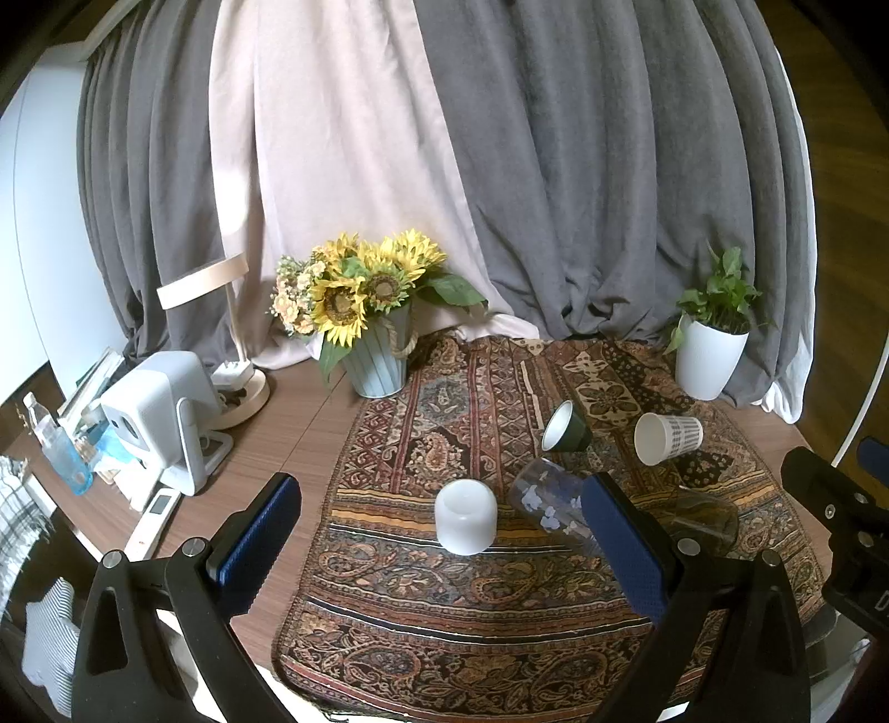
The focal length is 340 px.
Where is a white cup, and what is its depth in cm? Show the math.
Location: (464, 516)
Opposite edges: (434, 517), (497, 517)
Size in pixels = 497 - 434 = 63 px
Physical size ≈ 6.2 cm
Distance from the camera = focal length * physical size / size in pixels = 340 * 6.2 / 63 = 33.5 cm
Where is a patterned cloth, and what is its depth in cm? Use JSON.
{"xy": [421, 629], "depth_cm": 26.0}
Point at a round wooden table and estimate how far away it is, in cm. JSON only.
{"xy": [288, 423], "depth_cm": 55.2}
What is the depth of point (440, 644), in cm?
24.5
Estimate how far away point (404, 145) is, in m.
0.462
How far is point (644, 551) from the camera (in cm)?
6.5
